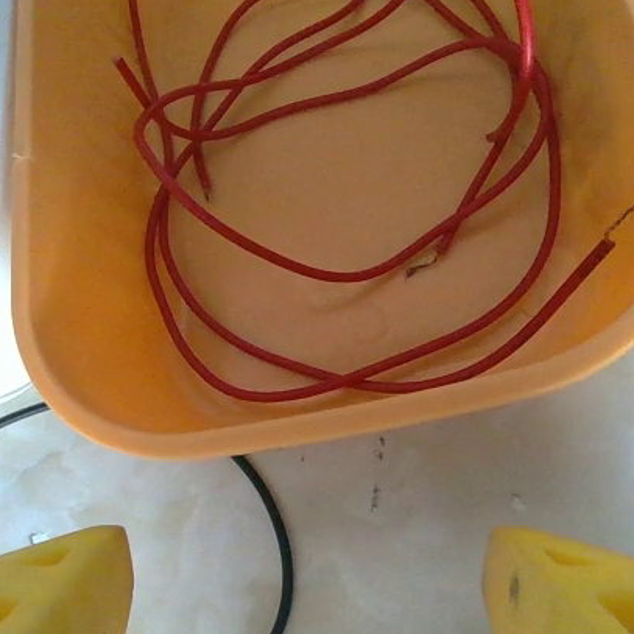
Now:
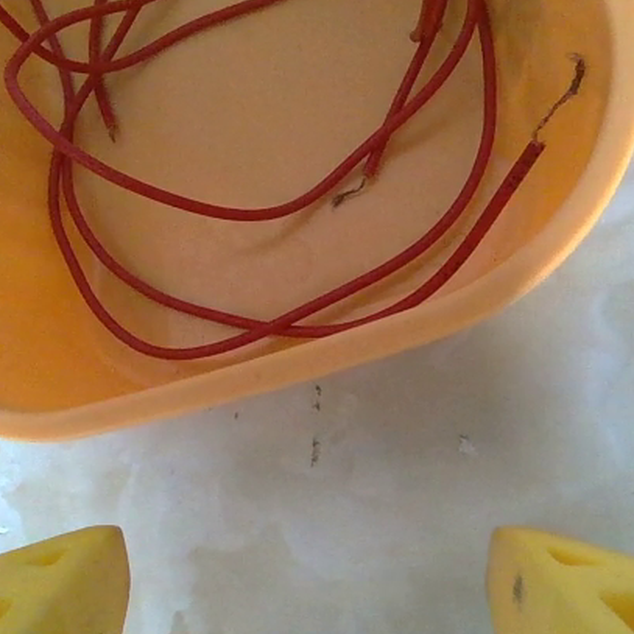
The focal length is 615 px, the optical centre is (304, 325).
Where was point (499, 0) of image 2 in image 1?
[568, 116]
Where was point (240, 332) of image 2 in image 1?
[315, 382]
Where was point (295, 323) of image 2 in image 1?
[367, 378]
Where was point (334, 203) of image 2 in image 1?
[407, 274]
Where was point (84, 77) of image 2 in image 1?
[187, 142]
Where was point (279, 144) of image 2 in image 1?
[360, 218]
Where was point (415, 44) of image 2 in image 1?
[490, 144]
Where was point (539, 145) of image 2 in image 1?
[610, 243]
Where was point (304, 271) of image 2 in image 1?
[377, 332]
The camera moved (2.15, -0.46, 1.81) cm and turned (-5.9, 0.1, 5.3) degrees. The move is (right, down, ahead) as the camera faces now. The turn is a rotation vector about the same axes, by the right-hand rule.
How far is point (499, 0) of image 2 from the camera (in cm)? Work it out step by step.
In image 1: (568, 116)
Lens distortion: small
Corrected for the turn = (568, 116) rotated by (5.9, -0.1, -5.3) degrees = (554, 18)
Shift in x = 554 - 499 = 55 px
Pixels from centre = 554 - 304 = 250 px
Depth = (focal length * move right - pixels from centre * move ahead) / shift = (615 * 2.15 - 250 * 1.81) / 55 = (1322.25 - 452.5) / 55 = 869.75 / 55 = 15.8 cm
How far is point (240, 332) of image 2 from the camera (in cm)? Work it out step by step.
In image 1: (315, 382)
Lens distortion: small
Corrected for the turn = (315, 382) rotated by (5.9, -0.1, -5.3) degrees = (316, 317)
Shift in x = 316 - 240 = 76 px
Pixels from centre = 316 - 304 = 12 px
Depth = (focal length * move right - pixels from centre * move ahead) / shift = (615 * 2.15 - 12 * 1.81) / 76 = (1322.25 - 21.72) / 76 = 1300.53 / 76 = 17.1 cm
